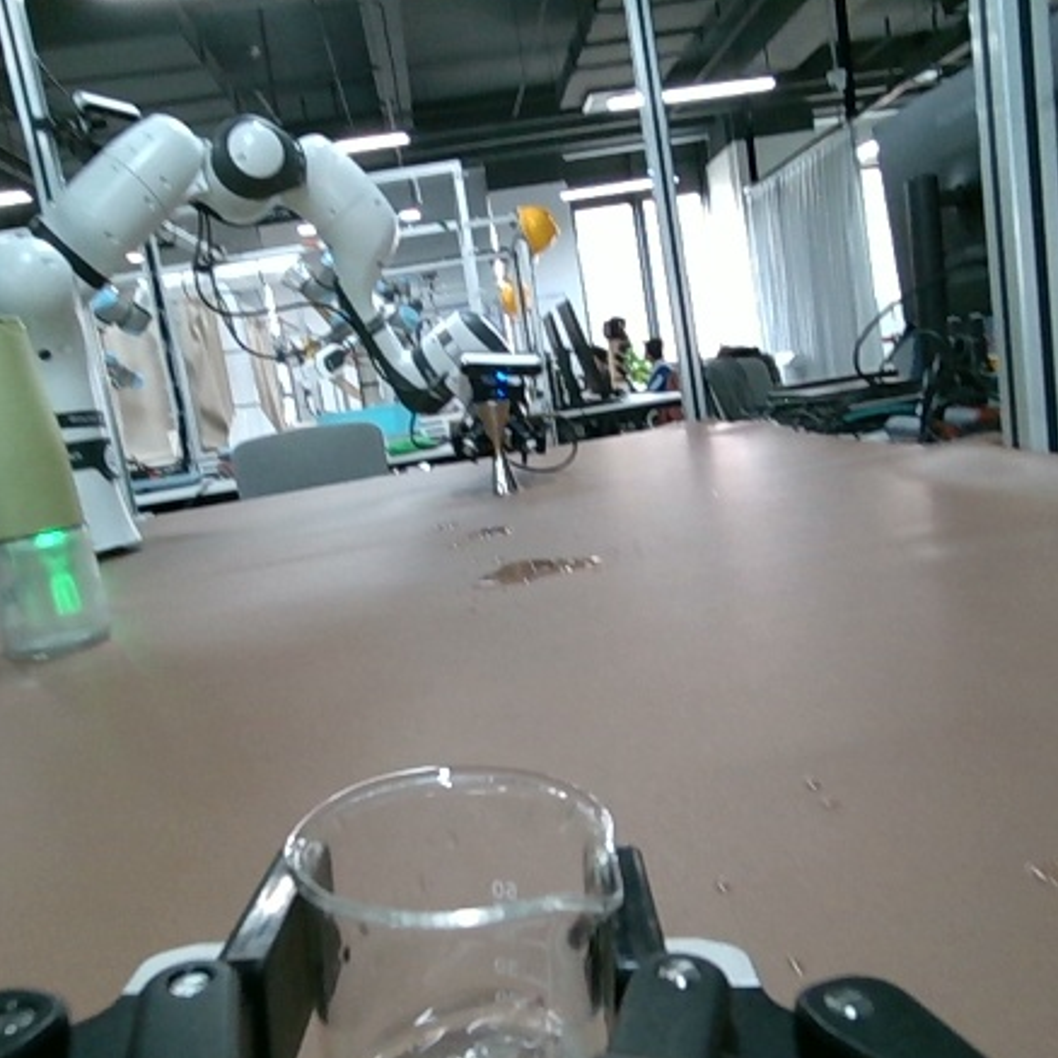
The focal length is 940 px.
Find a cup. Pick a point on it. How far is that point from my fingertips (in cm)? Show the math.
Where the fingertips would meet: pixel (461, 887), depth: about 16.4 cm
Cup: pixel (433, 923), depth: about 12.2 cm
Ahead = object depth - fingertip depth = 12.2 - 16.4 = -4.2 cm
Right of the fingertips: about -0.1 cm
Down from the fingertips: about -1.0 cm
Straight-line distance = sqrt(ahead^2 + right^2 + down^2) = sqrt((-4.2)^2 + (-0.1)^2 + (-1.0)^2) = 4.3 cm
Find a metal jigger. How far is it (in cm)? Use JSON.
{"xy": [493, 411], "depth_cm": 124.9}
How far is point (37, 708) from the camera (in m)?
0.511
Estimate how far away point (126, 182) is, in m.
1.142
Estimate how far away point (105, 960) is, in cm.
24.4
